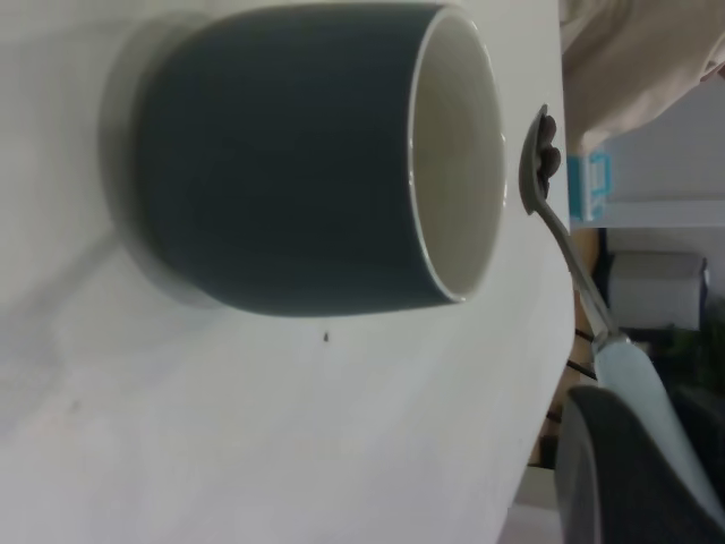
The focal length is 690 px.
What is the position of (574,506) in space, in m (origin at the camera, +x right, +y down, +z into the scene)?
(0.034, 0.038, 0.116)

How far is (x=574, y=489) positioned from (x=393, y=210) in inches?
2.95

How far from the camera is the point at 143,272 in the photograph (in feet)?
0.692

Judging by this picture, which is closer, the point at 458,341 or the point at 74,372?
the point at 74,372

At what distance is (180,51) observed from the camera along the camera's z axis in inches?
7.93

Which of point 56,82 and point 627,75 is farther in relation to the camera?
point 627,75

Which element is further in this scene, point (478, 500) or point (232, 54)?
point (478, 500)

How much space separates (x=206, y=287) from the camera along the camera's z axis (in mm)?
209

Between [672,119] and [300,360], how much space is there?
1.432 m

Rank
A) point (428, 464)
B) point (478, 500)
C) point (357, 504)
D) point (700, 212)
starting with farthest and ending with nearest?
point (700, 212), point (478, 500), point (428, 464), point (357, 504)

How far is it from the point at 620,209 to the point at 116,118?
5.021ft

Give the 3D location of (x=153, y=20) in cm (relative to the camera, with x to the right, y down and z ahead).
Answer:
(-6.6, -7.9, 21.2)

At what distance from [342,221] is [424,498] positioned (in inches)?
11.47

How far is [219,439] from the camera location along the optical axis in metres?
0.245

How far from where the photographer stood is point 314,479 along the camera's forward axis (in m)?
0.302

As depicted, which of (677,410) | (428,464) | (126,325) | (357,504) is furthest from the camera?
(428,464)

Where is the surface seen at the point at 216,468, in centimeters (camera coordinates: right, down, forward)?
(-5.4, 6.6, 24.5)

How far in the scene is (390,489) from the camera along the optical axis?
0.373m

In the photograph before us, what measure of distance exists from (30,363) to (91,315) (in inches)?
0.86

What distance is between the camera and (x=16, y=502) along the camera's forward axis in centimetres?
17.6

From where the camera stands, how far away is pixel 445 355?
1.449ft

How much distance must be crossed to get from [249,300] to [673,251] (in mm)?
4546

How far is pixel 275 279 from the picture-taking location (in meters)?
0.191
